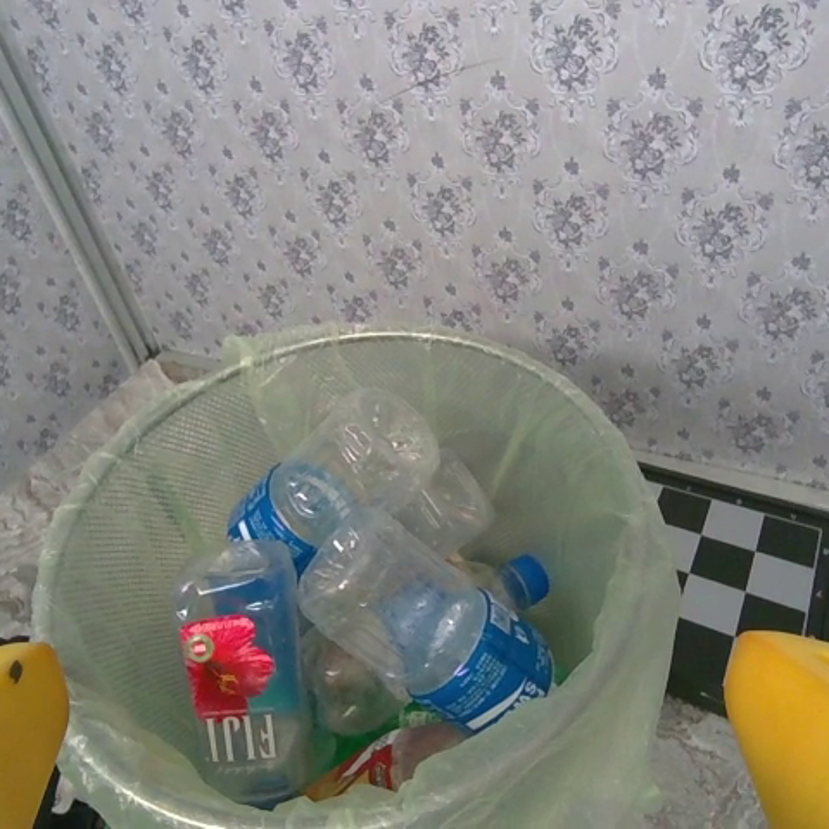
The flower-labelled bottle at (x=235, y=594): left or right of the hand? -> left
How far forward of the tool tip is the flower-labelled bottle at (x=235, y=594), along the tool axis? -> 17.7 cm
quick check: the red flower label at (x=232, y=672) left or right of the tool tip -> left
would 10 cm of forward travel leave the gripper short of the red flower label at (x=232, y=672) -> yes
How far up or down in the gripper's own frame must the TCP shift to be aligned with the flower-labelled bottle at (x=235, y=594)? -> down: 13.6 cm
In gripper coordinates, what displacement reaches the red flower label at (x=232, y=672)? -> left: 7.3 cm, down: 16.8 cm, forward: 16.1 cm
